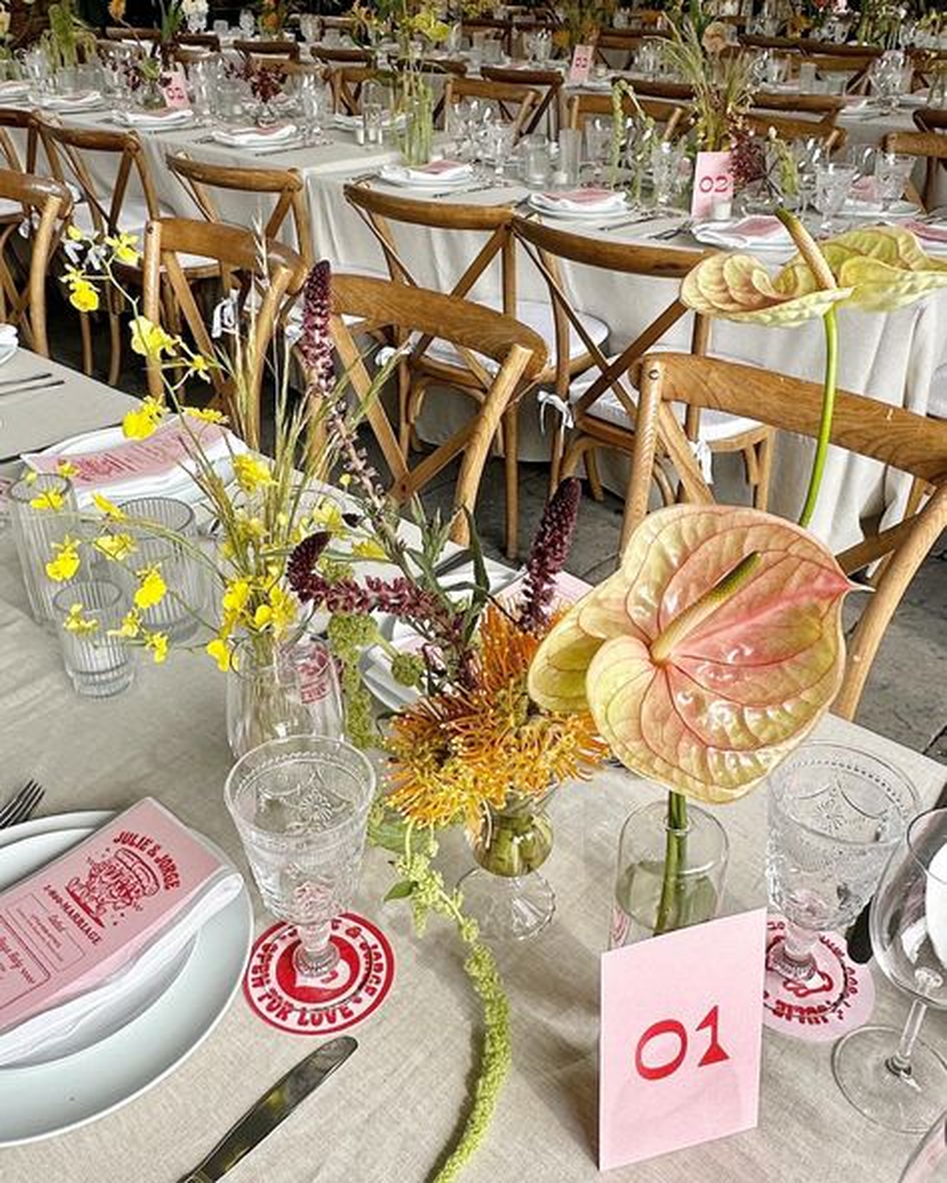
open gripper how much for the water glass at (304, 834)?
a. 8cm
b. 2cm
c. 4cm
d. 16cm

a

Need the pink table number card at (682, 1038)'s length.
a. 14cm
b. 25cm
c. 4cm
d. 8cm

a

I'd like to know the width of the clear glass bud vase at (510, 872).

5cm

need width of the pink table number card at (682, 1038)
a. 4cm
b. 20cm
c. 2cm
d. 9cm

d

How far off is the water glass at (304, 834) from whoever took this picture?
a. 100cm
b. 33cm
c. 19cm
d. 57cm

a

